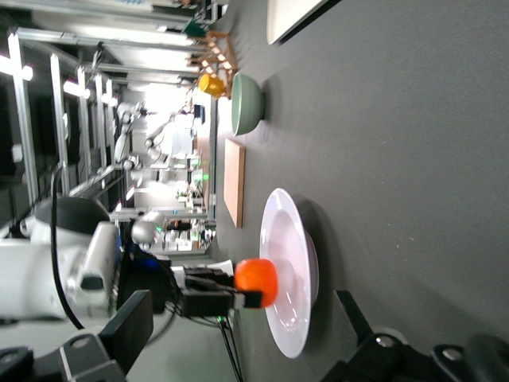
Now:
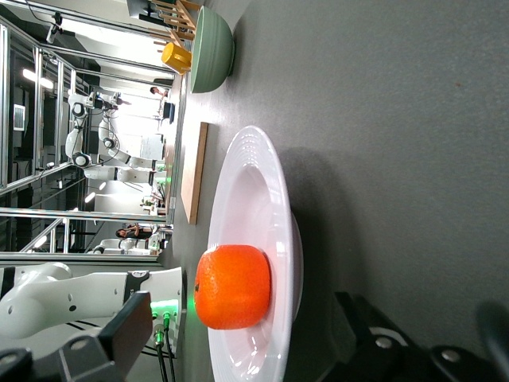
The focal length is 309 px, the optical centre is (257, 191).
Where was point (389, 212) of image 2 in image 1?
[350, 249]
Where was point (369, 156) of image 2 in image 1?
[342, 220]
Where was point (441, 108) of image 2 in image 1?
[364, 210]
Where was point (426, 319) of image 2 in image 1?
[362, 296]
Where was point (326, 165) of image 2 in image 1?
[325, 217]
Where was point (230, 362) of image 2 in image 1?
[281, 323]
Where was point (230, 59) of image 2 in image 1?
[261, 111]
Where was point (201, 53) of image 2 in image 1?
[241, 111]
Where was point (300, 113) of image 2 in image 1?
[311, 179]
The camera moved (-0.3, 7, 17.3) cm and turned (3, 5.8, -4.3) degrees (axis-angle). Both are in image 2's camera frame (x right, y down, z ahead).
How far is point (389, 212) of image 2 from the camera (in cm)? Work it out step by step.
Same point in image 1: (350, 249)
Lens distortion: small
Corrected for the turn = (350, 249) rotated by (-3, -5.8, 4.3) degrees = (313, 270)
Parallax in x = 313 - 389 = -76 px
Pixels from centre = 313 - 257 = 56 px
Depth = (focal length × move right - pixels from centre × move ahead) / parallax = (309 × (-0.3) - 56 × 17.3) / (-76) = (-92.7 - 968.8) / (-76) = -1061.5 / (-76) = 14.0 cm
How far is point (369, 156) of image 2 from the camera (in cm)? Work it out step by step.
Same point in image 1: (342, 220)
Lens distortion: small
Corrected for the turn = (342, 220) rotated by (-3, -5.8, 4.3) degrees = (307, 241)
Parallax in y = 241 - 156 = 85 px
Pixels from centre = 241 - 191 = 50 px
Depth = (focal length × move down - pixels from centre × move ahead) / parallax = (309 × 7 - 50 × 17.3) / 85 = (2163 - 865) / 85 = 1298 / 85 = 15.3 cm
